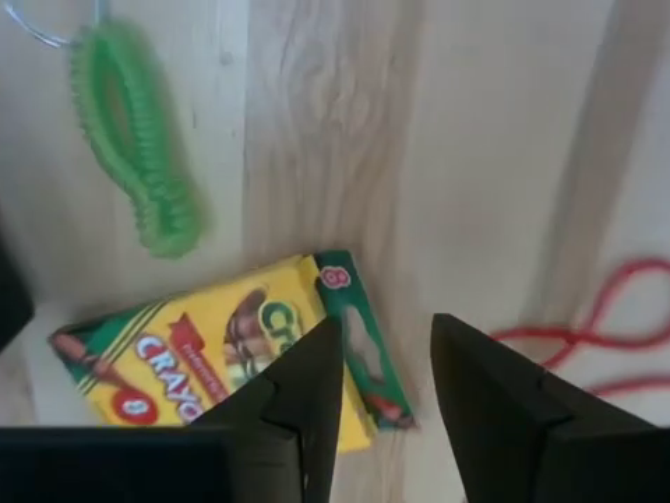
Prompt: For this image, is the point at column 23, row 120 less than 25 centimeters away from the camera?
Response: yes

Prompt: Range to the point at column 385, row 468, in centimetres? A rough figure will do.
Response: 17 centimeters

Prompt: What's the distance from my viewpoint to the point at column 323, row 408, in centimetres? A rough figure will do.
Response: 7 centimeters

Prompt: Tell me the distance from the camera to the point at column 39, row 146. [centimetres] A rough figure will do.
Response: 15 centimeters

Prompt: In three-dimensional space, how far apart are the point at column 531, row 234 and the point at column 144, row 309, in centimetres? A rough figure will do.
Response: 12 centimeters

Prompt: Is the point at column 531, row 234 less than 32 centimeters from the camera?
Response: yes

